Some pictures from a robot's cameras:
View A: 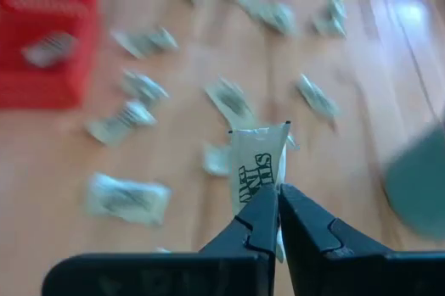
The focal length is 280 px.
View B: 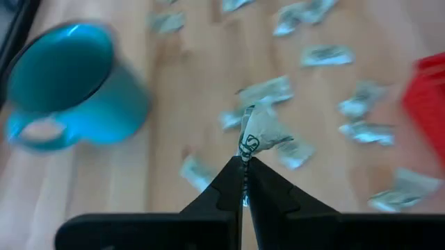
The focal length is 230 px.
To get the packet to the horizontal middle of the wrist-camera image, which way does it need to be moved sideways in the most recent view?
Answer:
Left
